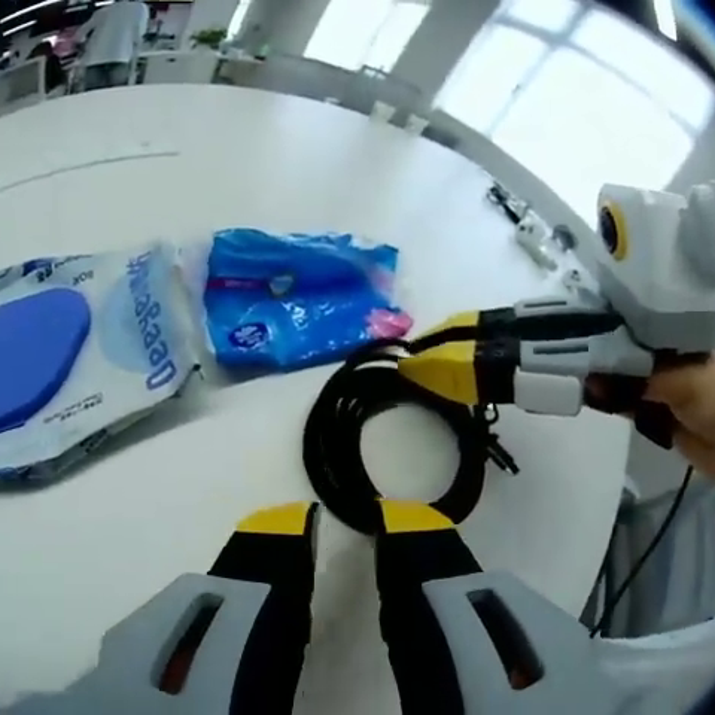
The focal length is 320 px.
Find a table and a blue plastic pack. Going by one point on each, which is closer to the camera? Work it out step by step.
Table: at (273, 164), depth ≈ 30.3 cm
Blue plastic pack: at (295, 295), depth ≈ 17.9 cm
Compare the depths: 17.9 < 30.3
Answer: blue plastic pack
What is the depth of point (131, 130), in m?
0.263
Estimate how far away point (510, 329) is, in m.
0.151
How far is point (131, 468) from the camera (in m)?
0.107
